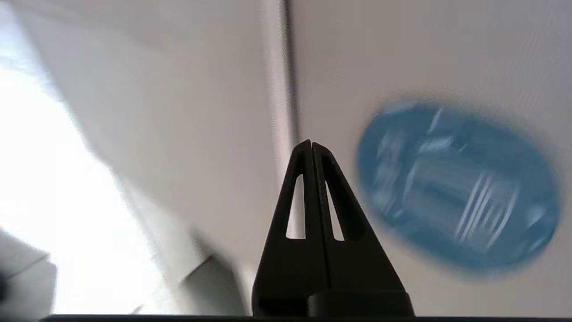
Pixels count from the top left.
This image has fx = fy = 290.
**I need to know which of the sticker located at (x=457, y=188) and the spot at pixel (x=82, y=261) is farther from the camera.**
spot at pixel (x=82, y=261)

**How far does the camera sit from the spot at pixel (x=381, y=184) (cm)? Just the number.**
17.3

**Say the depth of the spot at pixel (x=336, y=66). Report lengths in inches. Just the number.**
5.9

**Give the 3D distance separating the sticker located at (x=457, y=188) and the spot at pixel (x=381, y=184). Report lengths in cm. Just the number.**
4.2

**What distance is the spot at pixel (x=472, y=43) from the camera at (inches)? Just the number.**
4.1

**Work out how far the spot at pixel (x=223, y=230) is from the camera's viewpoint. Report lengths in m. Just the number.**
0.354

